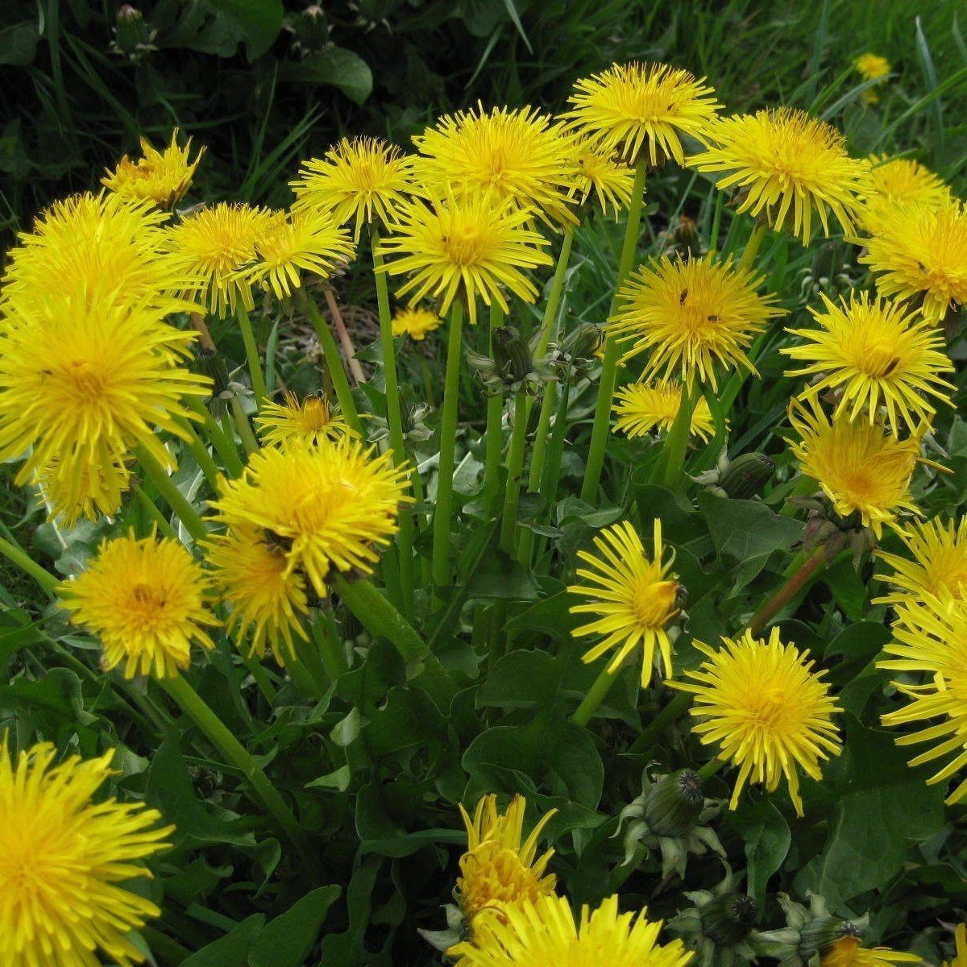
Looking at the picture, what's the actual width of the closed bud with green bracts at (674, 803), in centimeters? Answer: 1.7 centimeters
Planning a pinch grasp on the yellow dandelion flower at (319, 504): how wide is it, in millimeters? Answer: 41 millimeters
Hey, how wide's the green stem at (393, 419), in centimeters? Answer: 0.4 centimeters
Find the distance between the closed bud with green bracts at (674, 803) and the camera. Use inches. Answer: 13.9 inches
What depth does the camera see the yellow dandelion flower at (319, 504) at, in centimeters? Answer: 32.3 centimeters
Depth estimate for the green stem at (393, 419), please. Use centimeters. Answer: 42.5 centimeters
